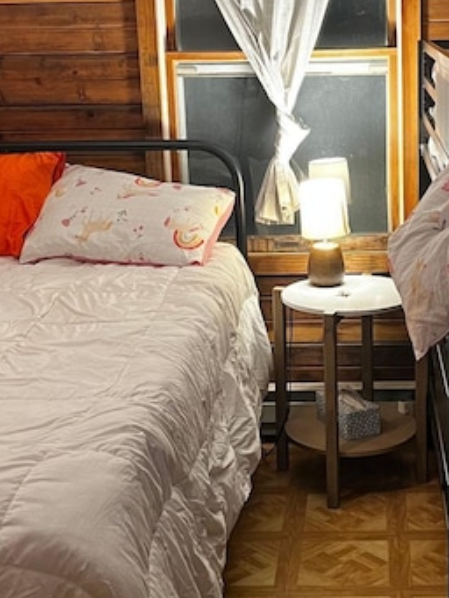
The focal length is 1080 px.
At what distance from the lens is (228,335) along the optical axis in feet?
9.79

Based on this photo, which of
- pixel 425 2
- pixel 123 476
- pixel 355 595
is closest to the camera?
pixel 123 476

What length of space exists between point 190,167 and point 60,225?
0.56 meters

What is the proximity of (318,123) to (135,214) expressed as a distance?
0.73m

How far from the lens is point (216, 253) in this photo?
3.38 meters

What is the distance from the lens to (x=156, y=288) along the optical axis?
3027 millimetres

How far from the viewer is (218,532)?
2.43m

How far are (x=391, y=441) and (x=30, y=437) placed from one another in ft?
4.95

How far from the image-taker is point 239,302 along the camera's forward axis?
3206 millimetres

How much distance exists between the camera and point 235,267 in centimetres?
333

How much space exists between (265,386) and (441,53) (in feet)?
3.96

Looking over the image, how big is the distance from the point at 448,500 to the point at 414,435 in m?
0.73

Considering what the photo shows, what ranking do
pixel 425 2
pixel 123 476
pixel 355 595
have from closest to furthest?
pixel 123 476 < pixel 355 595 < pixel 425 2

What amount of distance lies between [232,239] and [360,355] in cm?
59

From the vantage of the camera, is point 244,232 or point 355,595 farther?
point 244,232

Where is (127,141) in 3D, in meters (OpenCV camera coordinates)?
(-0.32, -0.53, 3.61)

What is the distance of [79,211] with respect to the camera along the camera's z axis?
132 inches

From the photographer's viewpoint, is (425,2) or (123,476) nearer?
(123,476)

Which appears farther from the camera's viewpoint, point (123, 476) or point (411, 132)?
point (411, 132)

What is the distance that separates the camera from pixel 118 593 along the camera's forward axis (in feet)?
5.63

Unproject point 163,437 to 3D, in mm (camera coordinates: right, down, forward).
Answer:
(-115, 269, 2166)

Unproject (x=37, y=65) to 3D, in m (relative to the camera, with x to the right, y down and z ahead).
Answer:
(-0.62, -0.78, 3.64)

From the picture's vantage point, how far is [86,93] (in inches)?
144
